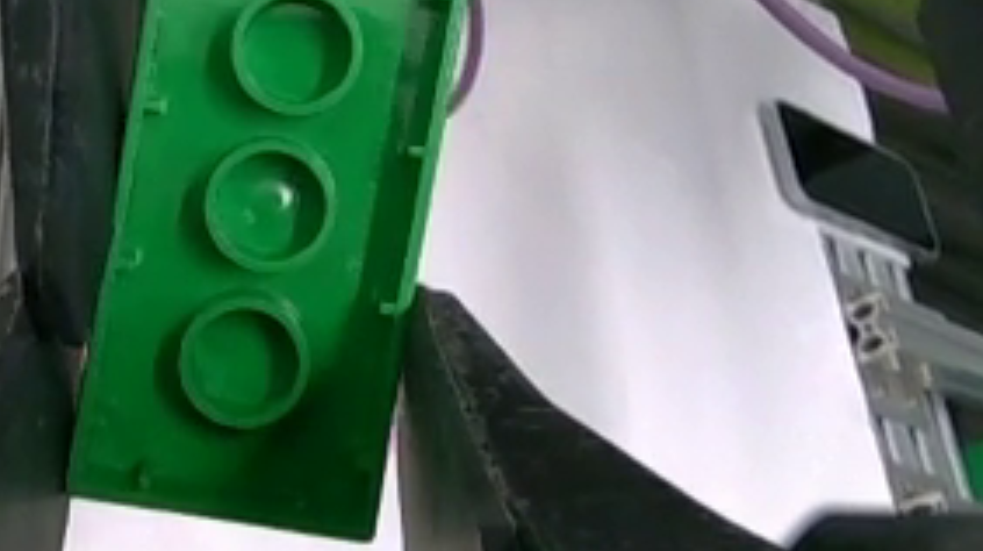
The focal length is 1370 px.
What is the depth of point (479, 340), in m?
0.12
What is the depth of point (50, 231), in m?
0.12
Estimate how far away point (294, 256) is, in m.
0.13
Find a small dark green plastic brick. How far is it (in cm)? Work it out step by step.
Location: (305, 8)
Opposite edges: (125, 179), (420, 230)
Span in pixels = √((420 − 125)² + (230 − 179)²) = 299 px
Real span ≈ 2.9 cm
Depth = focal length × real span / span in pixels = 1370 × 2.9 / 299 = 13.3 cm
